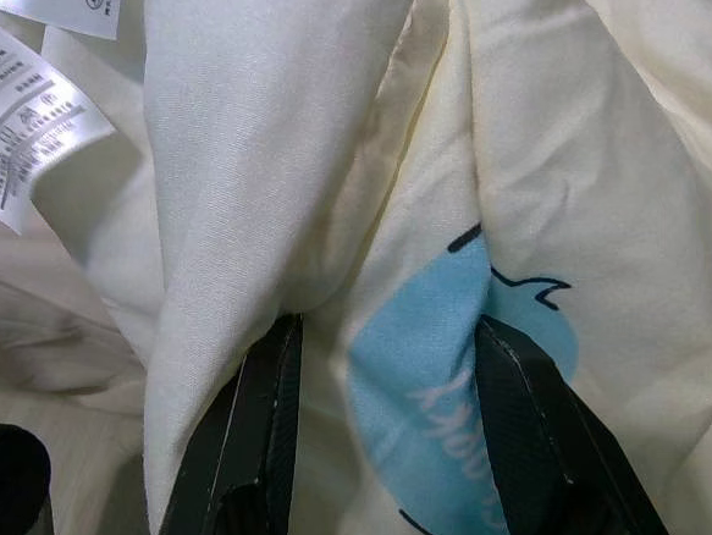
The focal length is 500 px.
Input: the camera and pixel (279,71) less than 5 centimetres apart? Answer in JSON.
Output: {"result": false}
Input: Answer this for the image: pixel (216,345) closer to the camera than pixel (533,327)? Answer in JSON.
Output: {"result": true}
Input: At what distance from the camera does pixel (193,75) appear, in centimeters? Answer in JSON.
Output: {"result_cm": 8.7}
Input: How far back from pixel (556,442) is pixel (496,336) along the optical axis, in centimeters? Answer in JSON.
Output: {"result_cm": 2.5}
Input: How far from the camera would you say pixel (108,39) is, in centimeters? Answer in JSON.
Output: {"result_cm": 13.5}
Input: Tell me the distance between pixel (216,345) and pixel (533,327). In centimeters, please. Answer in JSON.
Output: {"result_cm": 7.3}
